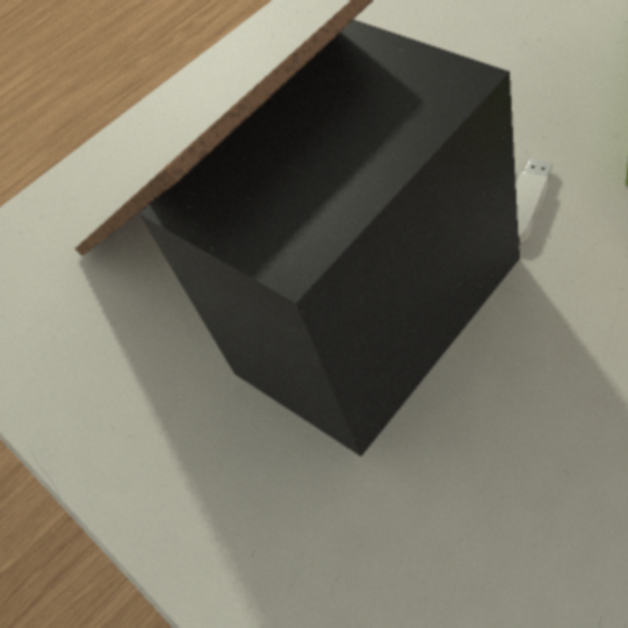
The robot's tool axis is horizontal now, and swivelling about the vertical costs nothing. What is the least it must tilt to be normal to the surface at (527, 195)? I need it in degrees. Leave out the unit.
90
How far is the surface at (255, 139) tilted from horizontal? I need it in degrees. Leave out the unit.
0
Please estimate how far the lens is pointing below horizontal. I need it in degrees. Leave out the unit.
52
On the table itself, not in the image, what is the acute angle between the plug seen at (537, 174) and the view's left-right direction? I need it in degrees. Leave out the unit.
65
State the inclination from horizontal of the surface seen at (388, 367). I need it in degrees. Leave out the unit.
90
